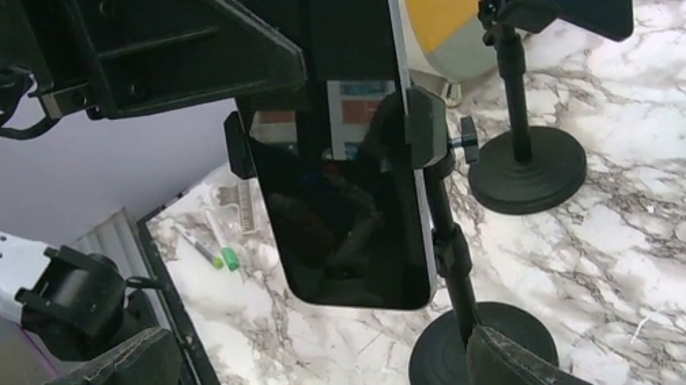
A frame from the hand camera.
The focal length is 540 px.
Q: How far forward of the tool tip is the phone at x=328, y=144, along the tool axis (inches)?
A: 3.1
Q: Relative to the gripper, how far over to the left or right is the stand at x=531, y=168 (inches)? Positive means right.
A: 7.5
Q: Along the approach axis only, how far from the fingertips to the stand at x=531, y=168 (inches)?
A: 12.6
